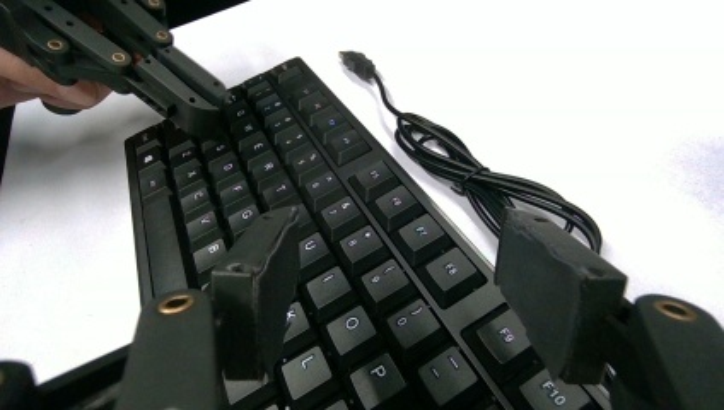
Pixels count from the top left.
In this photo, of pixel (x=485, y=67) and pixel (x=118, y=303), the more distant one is pixel (x=485, y=67).
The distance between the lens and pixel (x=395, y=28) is 296 millimeters.
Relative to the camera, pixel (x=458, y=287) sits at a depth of 128 millimeters.
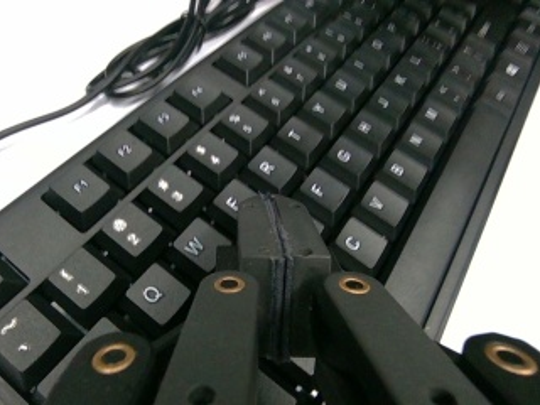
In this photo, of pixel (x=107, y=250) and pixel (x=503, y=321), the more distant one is pixel (x=503, y=321).
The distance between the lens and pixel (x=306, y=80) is 154 millimeters.
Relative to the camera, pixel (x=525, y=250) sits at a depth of 154 millimeters.
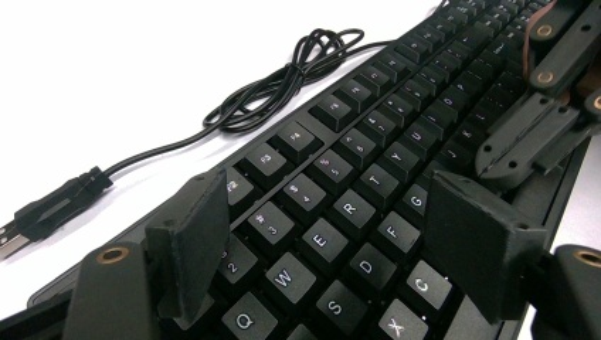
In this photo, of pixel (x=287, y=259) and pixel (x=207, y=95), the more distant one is pixel (x=207, y=95).
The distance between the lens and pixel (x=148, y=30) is 210 millimeters.
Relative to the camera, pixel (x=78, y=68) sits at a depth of 180 millimeters.
